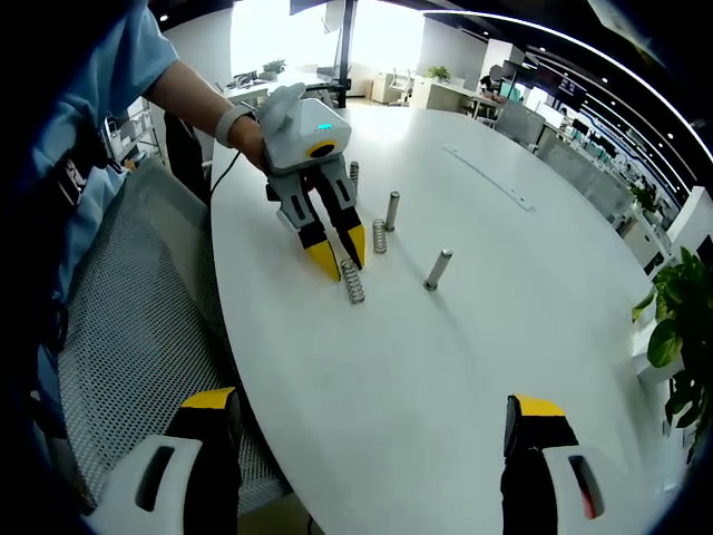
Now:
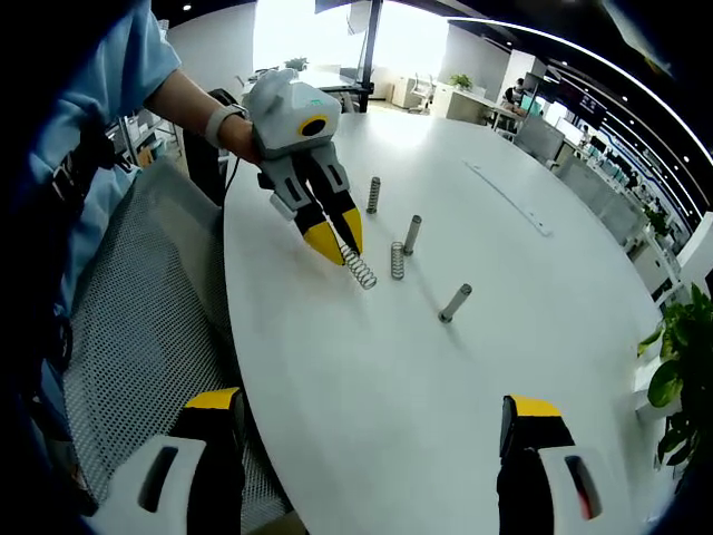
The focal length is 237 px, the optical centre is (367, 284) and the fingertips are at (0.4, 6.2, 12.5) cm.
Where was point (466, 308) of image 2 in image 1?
[450, 274]
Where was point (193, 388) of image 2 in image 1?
[188, 379]
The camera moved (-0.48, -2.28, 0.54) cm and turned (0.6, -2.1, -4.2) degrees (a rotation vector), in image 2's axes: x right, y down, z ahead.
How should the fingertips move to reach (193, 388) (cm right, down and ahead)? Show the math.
In image 1: (188, 379)
Lens distortion: too large to triangulate
Depth by eye ~ 16.5 cm
Right of the camera ~ -16.7 cm
Down from the camera ~ 10.0 cm
Offset = (right, down, depth) - fingertips = (-16.7, 10.0, 16.5) - (0.4, 6.2, 12.5) = (-17.1, 3.8, 4.0) cm
Between the fingers? no
